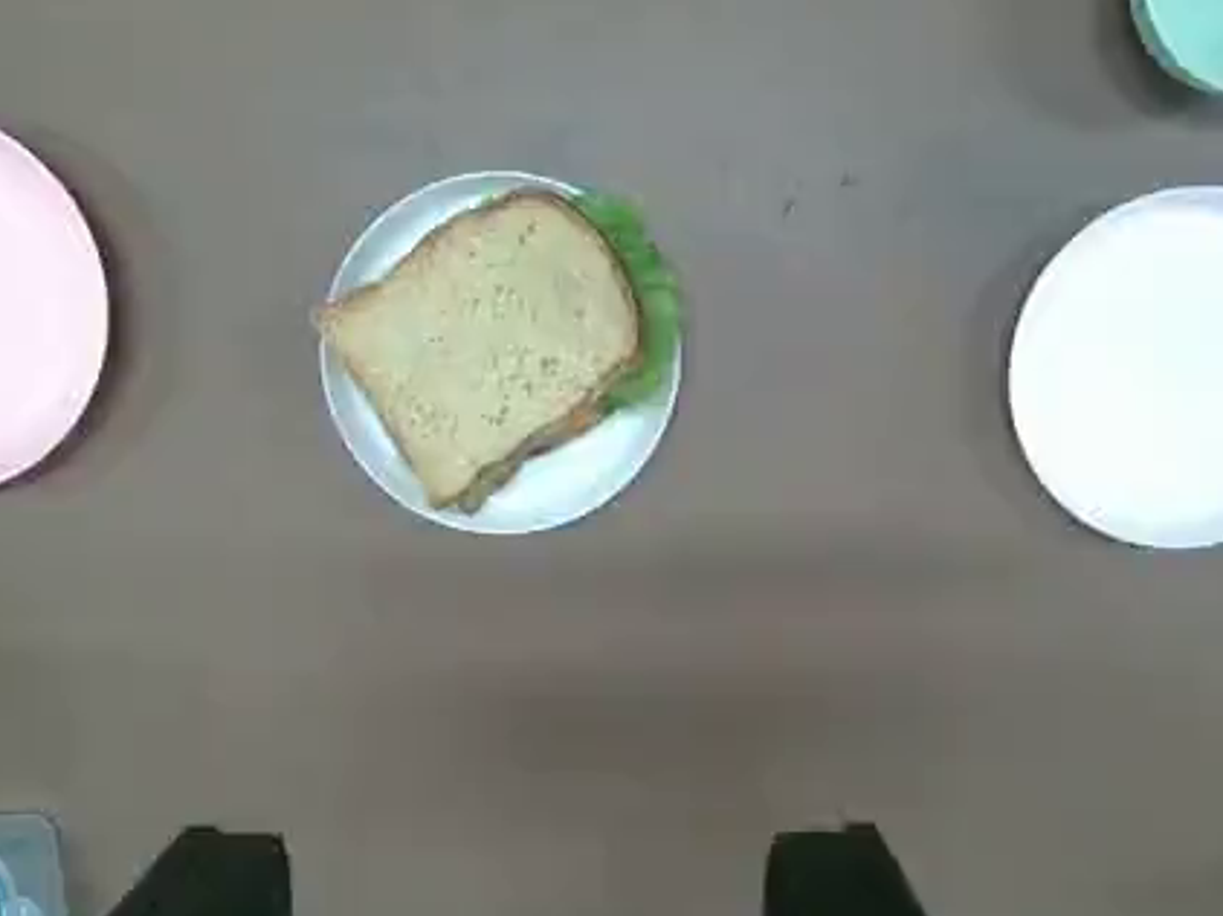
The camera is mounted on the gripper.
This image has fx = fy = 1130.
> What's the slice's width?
0.137 meters
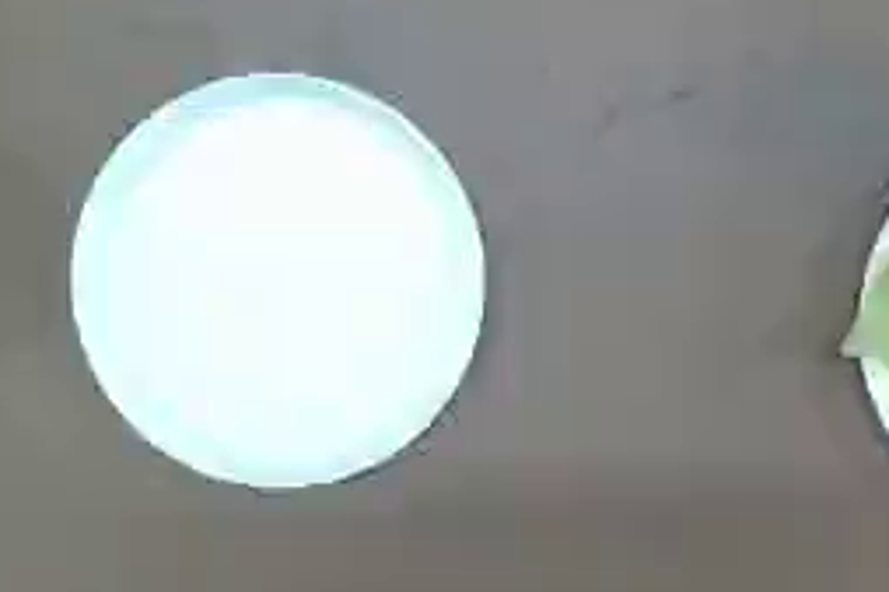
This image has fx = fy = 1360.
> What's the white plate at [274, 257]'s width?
0.184 meters
